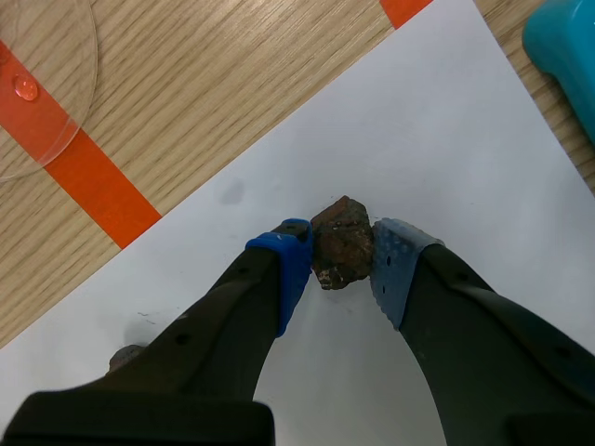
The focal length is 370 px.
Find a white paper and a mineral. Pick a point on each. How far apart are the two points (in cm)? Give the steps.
White paper: pixel (483, 150), depth ≈ 11.6 cm
Mineral: pixel (343, 240), depth ≈ 12.9 cm
Gap in the image plane ≈ 5.2 cm
Depth gap = 12.9 - 11.6 = 1.3 cm
Total distance = √(gap in the image plane² + depth gap²) = √(5.2² + 1.3²) = 5.4 cm
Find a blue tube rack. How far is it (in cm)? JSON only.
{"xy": [566, 51], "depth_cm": 9.8}
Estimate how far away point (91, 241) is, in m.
0.128
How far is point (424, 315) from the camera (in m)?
0.105
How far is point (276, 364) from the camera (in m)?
0.141
